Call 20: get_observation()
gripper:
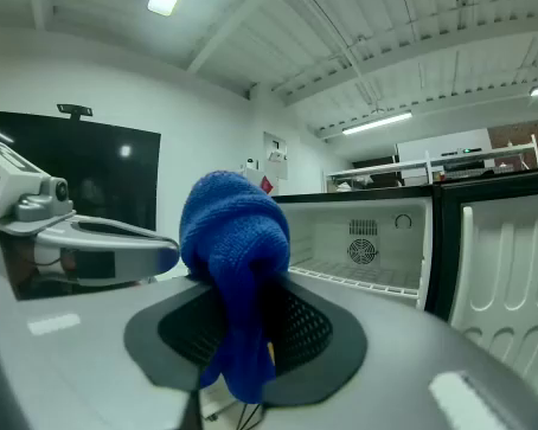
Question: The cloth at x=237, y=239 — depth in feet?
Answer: About 0.3 feet.

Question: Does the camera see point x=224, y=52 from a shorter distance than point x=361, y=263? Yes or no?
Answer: No.

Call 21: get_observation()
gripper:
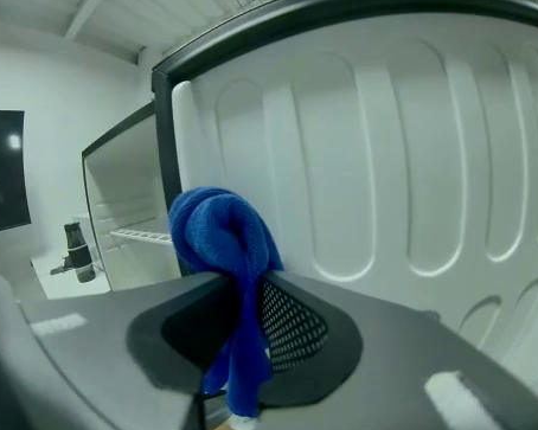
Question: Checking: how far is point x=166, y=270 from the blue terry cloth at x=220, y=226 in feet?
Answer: About 1.9 feet.

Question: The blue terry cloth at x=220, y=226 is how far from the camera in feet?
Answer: About 0.3 feet.

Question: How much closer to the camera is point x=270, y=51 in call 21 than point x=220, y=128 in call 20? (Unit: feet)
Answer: 5.9 feet.

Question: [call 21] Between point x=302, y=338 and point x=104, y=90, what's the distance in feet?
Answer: About 7.8 feet.

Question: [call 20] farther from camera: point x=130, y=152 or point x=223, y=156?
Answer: Point x=223, y=156.

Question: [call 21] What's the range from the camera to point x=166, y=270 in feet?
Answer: About 1.8 feet.

